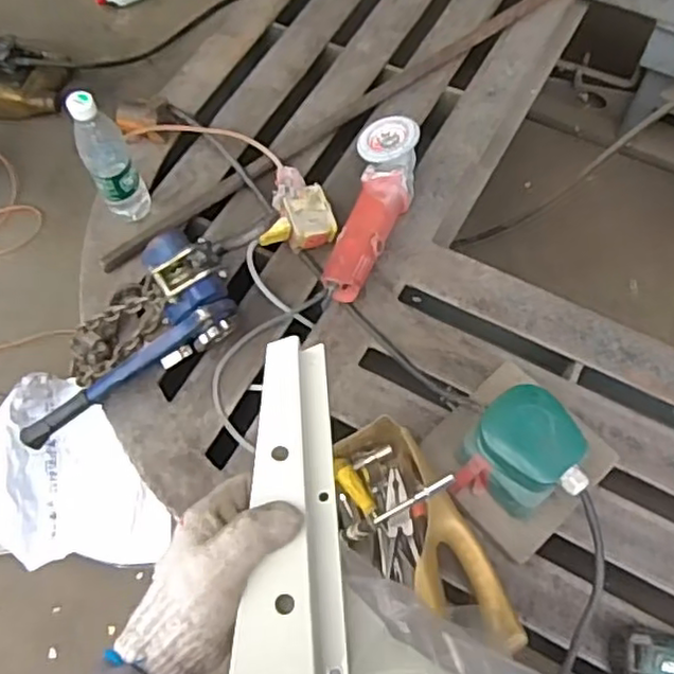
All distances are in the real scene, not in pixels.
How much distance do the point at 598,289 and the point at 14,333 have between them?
1368mm

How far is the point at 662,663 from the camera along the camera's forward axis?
725 mm

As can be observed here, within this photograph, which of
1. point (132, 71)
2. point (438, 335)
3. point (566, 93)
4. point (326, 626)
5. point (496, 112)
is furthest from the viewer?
point (132, 71)

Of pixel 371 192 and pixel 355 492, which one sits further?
pixel 371 192

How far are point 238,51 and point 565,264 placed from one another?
826 millimetres

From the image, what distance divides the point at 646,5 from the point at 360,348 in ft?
3.06

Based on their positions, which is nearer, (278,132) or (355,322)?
(355,322)

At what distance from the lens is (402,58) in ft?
3.93

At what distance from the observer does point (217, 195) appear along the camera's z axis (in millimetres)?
1073

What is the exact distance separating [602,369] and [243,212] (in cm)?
56.5

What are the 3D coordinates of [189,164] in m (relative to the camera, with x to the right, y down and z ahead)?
(-0.236, -0.275, 1.106)

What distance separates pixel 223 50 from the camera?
1.23 m

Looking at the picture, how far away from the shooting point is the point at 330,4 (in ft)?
4.16

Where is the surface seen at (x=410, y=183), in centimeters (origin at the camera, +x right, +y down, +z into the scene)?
(11.0, -22.9, 103.7)

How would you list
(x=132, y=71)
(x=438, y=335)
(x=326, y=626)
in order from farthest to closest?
1. (x=132, y=71)
2. (x=438, y=335)
3. (x=326, y=626)

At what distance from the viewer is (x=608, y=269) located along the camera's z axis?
5.116 ft

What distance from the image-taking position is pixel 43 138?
1.67 m

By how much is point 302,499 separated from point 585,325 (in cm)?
63.9

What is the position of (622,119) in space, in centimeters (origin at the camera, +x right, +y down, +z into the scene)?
(68.7, -52.4, 166.6)

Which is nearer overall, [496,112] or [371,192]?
[371,192]

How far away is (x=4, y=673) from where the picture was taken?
51.05 inches

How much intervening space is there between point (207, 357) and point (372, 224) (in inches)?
11.66

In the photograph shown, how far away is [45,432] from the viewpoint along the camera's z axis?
0.89 meters
